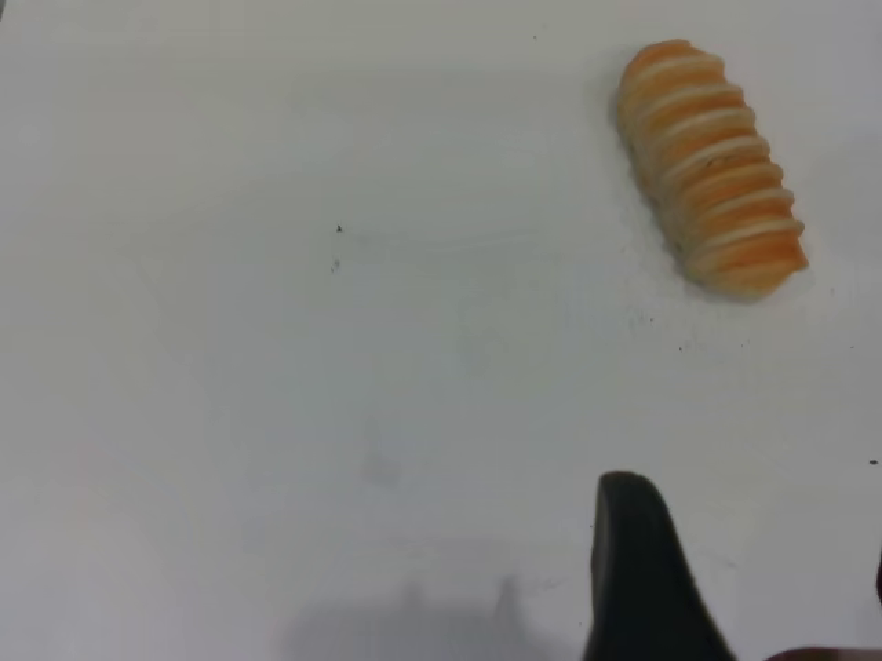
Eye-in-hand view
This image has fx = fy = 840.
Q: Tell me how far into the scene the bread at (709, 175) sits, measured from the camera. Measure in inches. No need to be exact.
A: 17 in
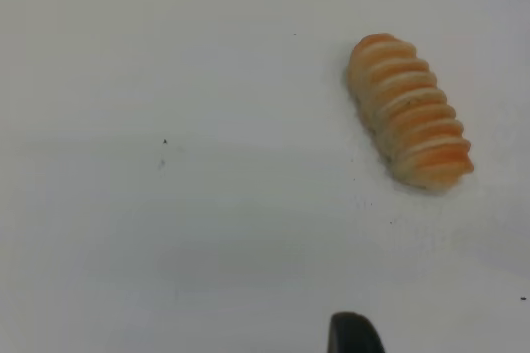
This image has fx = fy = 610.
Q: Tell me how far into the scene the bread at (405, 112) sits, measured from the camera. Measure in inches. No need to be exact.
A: 19 in
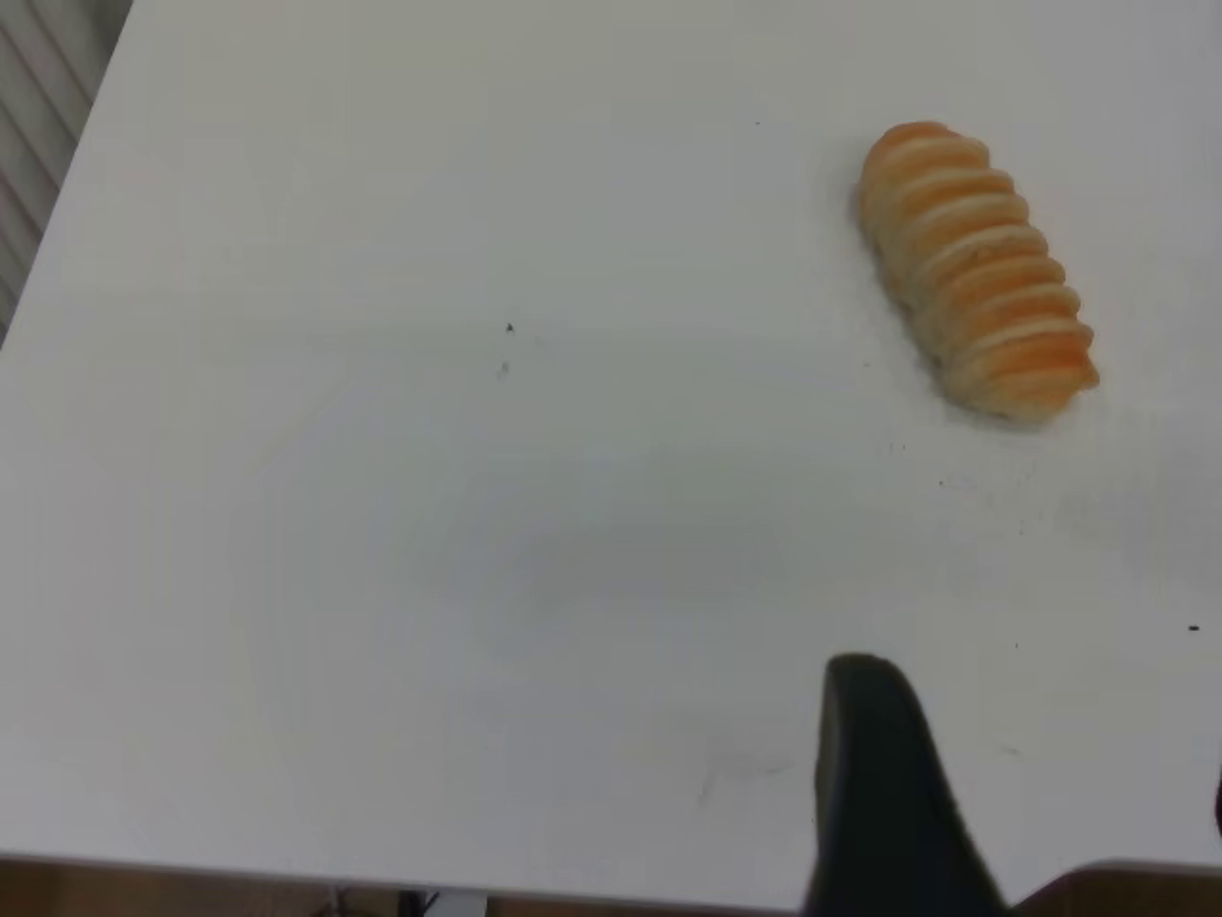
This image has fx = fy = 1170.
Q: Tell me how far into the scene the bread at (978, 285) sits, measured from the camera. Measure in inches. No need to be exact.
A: 18 in
